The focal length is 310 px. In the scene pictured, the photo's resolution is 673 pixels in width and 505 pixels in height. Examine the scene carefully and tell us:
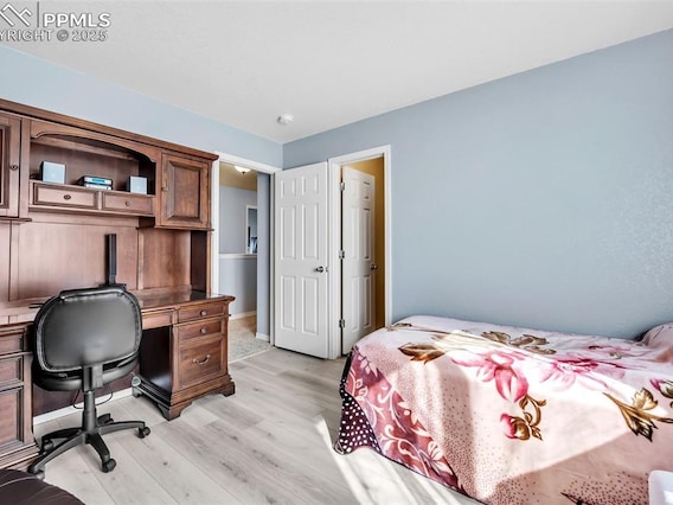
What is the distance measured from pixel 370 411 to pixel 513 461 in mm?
743

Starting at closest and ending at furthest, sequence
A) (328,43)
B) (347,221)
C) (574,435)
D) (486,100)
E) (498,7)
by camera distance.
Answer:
(574,435), (498,7), (328,43), (486,100), (347,221)

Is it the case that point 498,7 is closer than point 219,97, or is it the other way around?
point 498,7

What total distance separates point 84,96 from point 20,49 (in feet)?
1.28

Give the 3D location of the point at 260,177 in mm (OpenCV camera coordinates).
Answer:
(-1004, -993, 4111)

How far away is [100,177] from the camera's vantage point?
250cm

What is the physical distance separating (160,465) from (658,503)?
83.4 inches

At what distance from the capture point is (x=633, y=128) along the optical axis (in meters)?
1.99

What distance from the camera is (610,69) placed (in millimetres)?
2064

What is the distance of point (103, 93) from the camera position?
250 cm

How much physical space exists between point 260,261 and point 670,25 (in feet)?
13.5

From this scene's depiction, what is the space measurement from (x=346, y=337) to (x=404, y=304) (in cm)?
92

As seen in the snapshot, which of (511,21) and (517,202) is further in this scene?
(517,202)

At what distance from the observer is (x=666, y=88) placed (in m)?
1.90

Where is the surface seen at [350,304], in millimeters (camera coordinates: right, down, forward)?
(162, 598, 3595)

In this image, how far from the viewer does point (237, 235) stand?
620cm

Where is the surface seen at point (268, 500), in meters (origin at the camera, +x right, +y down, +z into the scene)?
(-0.32, 1.18, 1.48)

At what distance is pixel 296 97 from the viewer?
9.16ft

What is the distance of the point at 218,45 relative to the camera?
2.08m

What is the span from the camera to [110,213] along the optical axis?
237 centimetres

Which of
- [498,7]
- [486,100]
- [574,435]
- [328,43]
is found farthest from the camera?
[486,100]

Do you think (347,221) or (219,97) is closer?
(219,97)

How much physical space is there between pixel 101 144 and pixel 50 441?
6.72 feet
